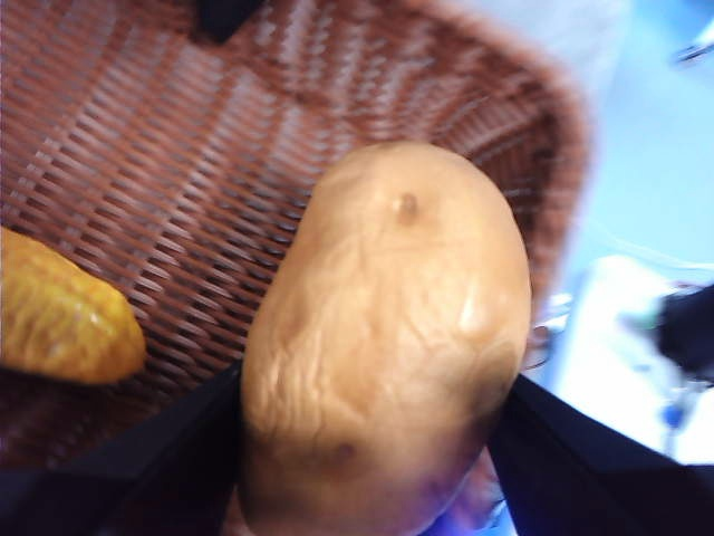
**At what distance from the camera does the yellow lumpy vegetable at (61,324) appear? In metres, please.**
0.193 m

**is pixel (396,356) closer than 0.1 m to the camera**
yes

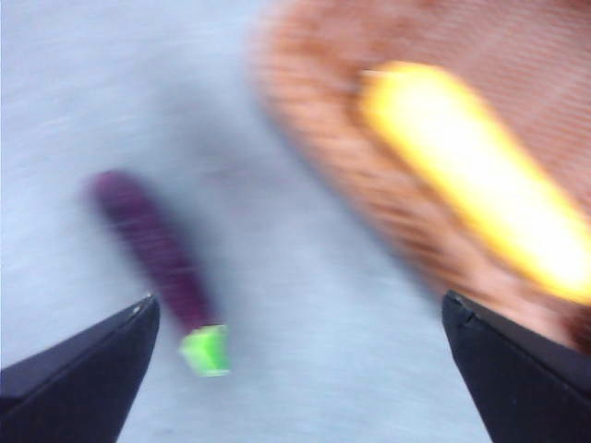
**At what distance from the camera does the yellow vegetable at (472,194) appear? In metres, please.**
0.292 m

**is pixel (526,320) closer than 0.2 m to the camera**
no

